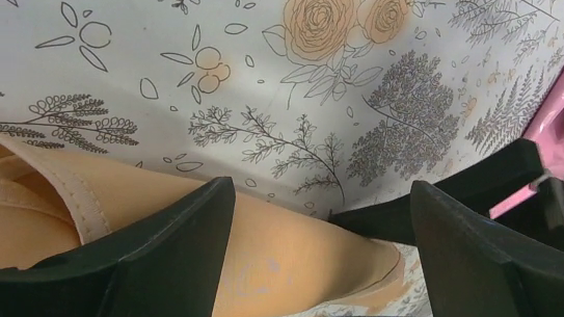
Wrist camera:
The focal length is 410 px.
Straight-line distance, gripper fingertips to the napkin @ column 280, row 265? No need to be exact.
5 cm
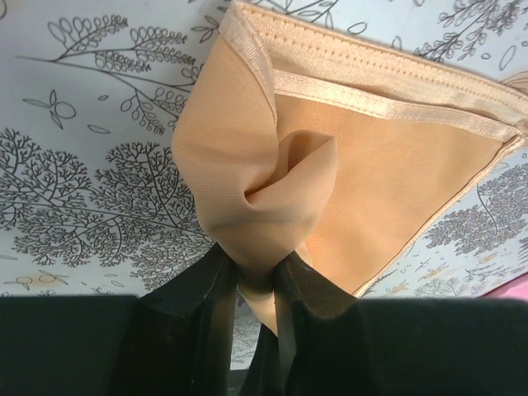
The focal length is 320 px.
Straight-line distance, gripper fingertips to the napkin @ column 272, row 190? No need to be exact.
5 cm
